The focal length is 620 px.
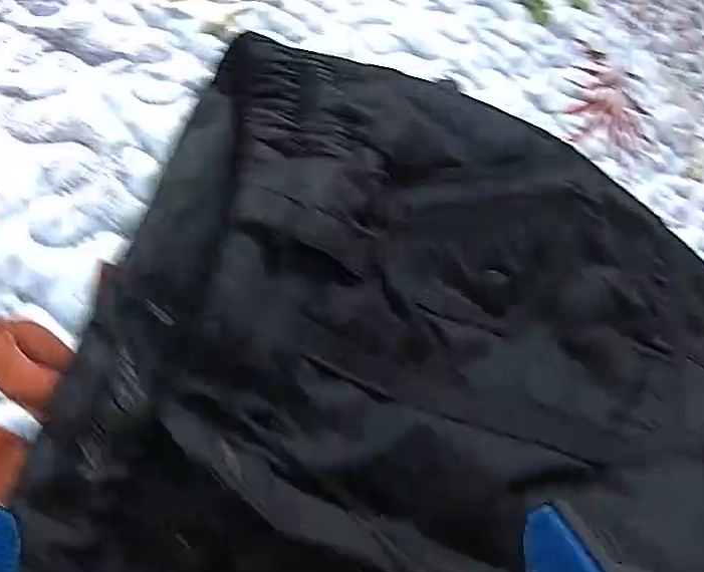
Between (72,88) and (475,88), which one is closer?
(72,88)

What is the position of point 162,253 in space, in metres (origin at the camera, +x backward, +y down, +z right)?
(-0.199, -0.011, -0.062)

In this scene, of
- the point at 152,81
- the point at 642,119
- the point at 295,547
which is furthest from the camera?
the point at 642,119

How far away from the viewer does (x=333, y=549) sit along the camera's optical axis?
0.185 m

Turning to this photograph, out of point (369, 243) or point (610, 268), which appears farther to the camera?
point (610, 268)

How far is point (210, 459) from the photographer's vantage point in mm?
184

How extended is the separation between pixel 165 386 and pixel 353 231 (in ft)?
0.289

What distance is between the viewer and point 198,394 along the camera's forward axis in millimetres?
189

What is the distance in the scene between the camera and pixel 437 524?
216 millimetres

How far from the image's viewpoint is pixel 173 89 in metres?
0.223

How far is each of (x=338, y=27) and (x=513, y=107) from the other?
0.101m

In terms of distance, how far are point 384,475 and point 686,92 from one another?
1.278 ft

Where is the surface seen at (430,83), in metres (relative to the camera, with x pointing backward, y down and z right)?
(-0.267, -0.091, 0.036)

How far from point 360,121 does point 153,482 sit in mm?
155

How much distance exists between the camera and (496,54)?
1.043 ft

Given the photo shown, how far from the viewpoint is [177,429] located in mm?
183

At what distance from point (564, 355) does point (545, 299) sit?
0.026m

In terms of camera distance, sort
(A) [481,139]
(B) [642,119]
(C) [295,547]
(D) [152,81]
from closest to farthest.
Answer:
(C) [295,547]
(D) [152,81]
(A) [481,139]
(B) [642,119]

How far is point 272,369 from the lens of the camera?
20.1 cm

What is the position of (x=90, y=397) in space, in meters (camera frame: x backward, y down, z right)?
(-0.176, 0.034, -0.080)

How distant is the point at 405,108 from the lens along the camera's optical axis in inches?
9.94

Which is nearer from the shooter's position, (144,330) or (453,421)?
(144,330)

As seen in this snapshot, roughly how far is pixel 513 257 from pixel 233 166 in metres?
0.123
